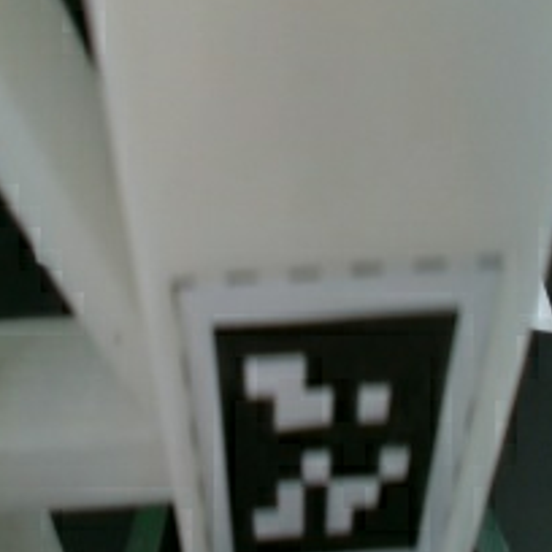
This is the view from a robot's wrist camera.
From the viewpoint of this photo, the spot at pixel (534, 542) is 20 cm away.
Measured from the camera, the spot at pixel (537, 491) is 21 cm away.
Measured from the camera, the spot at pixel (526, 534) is 20 cm away.
